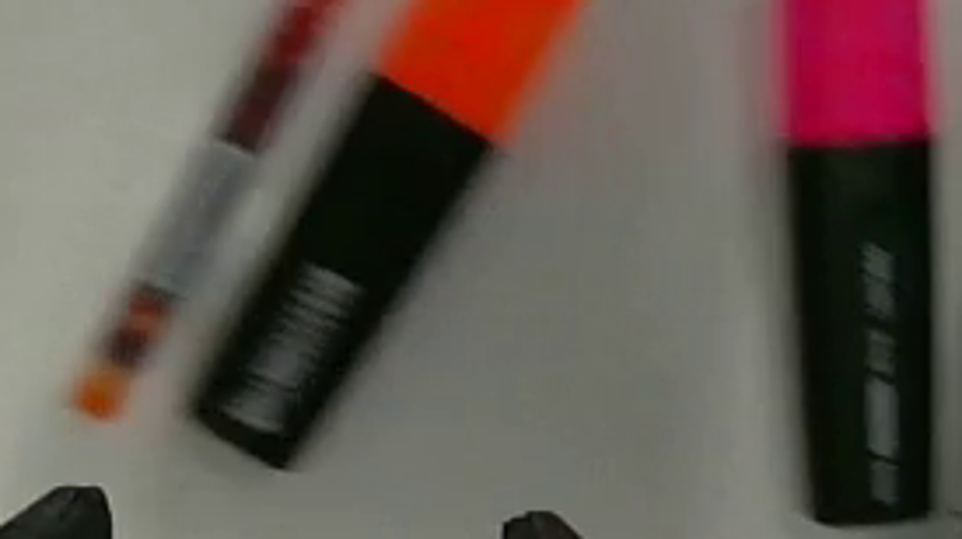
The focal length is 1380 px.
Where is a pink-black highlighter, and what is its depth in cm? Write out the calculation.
Position in the image: (855, 19)
Edge pixels: (796, 246), (932, 240)
Apparent size = √((932 - 796)² + (246 - 240)²) = 136 px
Actual size ≈ 2.5 cm
Depth = focal length × actual size / apparent size = 1380 × 2.5 / 136 = 25.4 cm
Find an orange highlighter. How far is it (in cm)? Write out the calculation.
Position in the image: (460, 75)
Edge pixels: (326, 166), (438, 230)
Apparent size = √((438 - 326)² + (230 - 166)²) = 129 px
Actual size ≈ 2.3 cm
Depth = focal length × actual size / apparent size = 1380 × 2.3 / 129 = 24.6 cm
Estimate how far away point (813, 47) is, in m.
0.247
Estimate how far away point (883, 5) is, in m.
0.245
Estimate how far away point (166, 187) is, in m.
0.261
